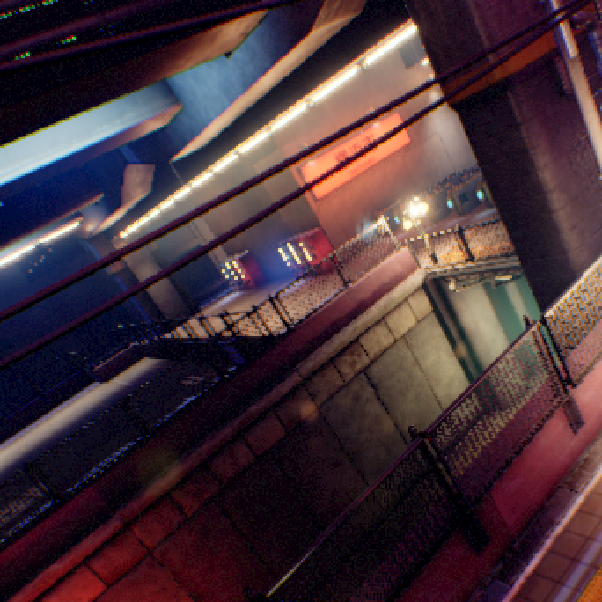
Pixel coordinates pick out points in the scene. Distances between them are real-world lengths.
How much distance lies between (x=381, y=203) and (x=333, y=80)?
15.3 meters

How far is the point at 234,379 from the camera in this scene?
16.4 metres

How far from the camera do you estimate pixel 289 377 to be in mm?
16756

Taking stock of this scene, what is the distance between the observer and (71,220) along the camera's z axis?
31199mm

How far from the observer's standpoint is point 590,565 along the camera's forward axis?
18.4ft

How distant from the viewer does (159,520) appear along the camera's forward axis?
14949mm

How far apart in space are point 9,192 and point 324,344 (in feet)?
29.3

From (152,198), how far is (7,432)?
16.6 m

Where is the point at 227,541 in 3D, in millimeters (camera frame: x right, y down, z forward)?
(-2008, 6858, 15752)

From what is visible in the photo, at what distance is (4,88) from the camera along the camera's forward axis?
9819 mm

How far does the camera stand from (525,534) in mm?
6503

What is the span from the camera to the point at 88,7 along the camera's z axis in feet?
34.3

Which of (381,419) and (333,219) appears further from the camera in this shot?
(333,219)

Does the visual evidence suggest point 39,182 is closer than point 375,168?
Yes

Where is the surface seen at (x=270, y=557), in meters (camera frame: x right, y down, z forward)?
(-0.87, 7.64, 16.24)

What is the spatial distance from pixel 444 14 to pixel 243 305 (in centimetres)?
2406

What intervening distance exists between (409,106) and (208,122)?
17.1 meters

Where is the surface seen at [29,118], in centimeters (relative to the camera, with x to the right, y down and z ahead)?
(-438, -291, 1083)

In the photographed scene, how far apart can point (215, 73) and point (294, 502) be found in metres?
11.7

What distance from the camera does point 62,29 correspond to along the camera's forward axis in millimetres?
9910

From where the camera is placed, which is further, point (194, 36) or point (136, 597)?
point (136, 597)

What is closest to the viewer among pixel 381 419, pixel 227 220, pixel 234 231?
pixel 234 231

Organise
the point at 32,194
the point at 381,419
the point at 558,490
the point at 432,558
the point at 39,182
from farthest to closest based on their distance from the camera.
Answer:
the point at 32,194, the point at 381,419, the point at 39,182, the point at 558,490, the point at 432,558
